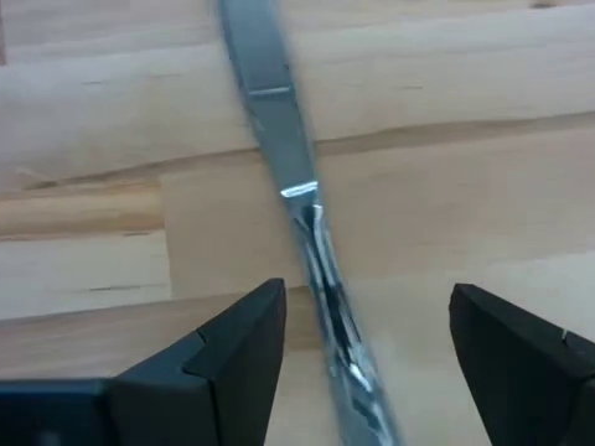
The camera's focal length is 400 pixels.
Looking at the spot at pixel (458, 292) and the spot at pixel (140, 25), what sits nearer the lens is the spot at pixel (458, 292).
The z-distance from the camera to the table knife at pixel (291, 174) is 14.0 centimetres.
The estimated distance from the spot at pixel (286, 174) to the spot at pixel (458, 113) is 6.4 centimetres.
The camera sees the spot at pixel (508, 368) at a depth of 7.3 centimetres.
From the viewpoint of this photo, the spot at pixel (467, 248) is 13.6 centimetres away.
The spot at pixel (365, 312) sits 13.9 centimetres from the camera.
